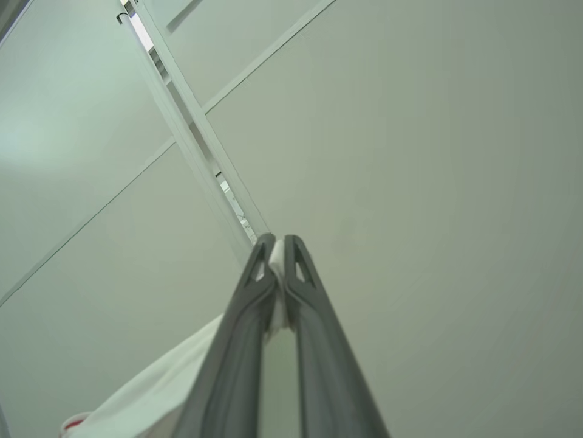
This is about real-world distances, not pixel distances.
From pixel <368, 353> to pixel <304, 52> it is 53.1 centimetres.
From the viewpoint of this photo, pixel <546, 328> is 42.3 centimetres away.
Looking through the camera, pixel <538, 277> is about 42.9 centimetres away.
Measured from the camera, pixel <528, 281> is 43.3 centimetres away.
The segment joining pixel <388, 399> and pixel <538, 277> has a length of 28.3 centimetres.
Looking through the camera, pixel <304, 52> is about 54.3 centimetres away.
